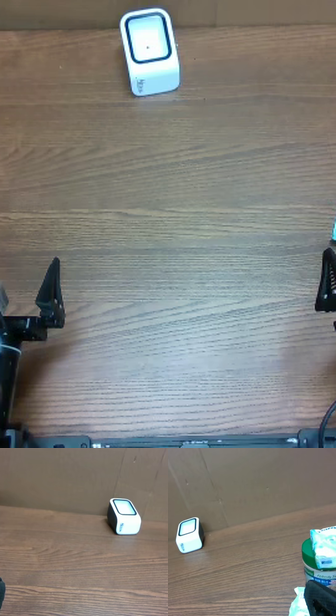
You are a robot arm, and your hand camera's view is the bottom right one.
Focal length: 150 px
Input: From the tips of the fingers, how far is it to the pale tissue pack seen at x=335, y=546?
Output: Close to 172 millimeters.
